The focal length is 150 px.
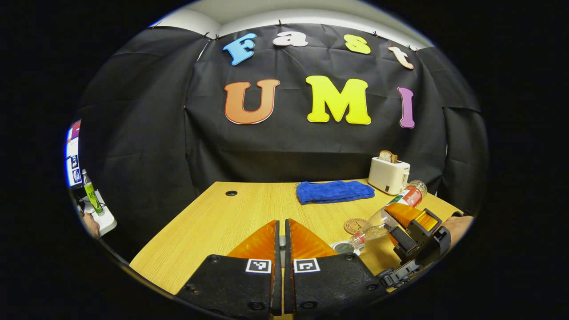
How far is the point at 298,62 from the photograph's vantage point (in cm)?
59.5

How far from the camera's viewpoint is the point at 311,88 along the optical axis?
61.7 centimetres

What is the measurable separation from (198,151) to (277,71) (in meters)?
0.67

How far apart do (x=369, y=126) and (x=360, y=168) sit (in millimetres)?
257

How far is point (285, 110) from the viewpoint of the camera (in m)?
0.65

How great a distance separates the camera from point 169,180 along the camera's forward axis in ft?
1.78

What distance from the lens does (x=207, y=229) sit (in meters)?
0.30

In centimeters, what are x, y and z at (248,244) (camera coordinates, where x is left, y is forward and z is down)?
(2.6, 8.5, 7.0)

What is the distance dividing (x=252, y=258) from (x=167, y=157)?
0.74 meters

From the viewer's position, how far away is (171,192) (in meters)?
0.55

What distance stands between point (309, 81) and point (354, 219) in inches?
28.44

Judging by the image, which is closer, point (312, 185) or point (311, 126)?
point (312, 185)

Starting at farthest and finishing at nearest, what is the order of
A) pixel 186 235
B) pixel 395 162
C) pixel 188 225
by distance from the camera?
pixel 395 162 > pixel 188 225 > pixel 186 235

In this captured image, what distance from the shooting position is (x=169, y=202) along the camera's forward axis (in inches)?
20.94

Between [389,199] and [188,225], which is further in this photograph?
[389,199]

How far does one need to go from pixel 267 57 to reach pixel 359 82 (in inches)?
21.90

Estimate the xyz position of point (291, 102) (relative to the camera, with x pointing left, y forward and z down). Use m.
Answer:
(-0.040, 0.642, -0.336)

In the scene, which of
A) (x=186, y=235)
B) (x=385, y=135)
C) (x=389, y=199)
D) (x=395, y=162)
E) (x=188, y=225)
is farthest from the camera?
(x=385, y=135)

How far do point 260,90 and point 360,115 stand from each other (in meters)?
0.54

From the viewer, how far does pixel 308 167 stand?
67.5 cm

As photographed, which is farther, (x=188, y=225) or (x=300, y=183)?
(x=300, y=183)

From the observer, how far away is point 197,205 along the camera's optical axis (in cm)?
41.7

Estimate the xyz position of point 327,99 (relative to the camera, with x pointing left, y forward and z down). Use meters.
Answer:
(-0.218, 0.616, -0.350)
